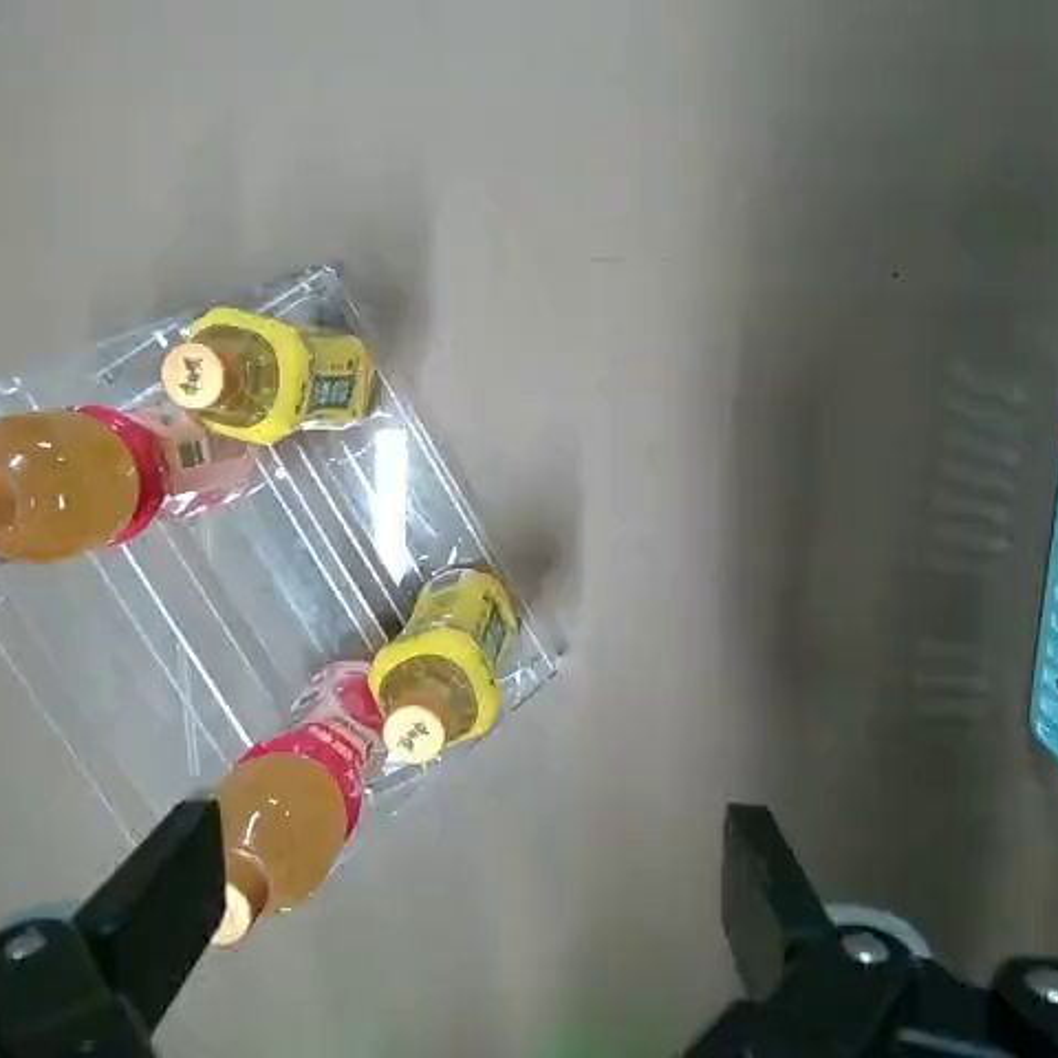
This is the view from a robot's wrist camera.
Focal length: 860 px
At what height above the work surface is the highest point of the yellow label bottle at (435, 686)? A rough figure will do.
22 cm.
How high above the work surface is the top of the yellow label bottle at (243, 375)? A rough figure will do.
22 cm.
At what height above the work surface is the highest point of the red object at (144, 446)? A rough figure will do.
21 cm.
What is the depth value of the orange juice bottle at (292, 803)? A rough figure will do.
38 cm.
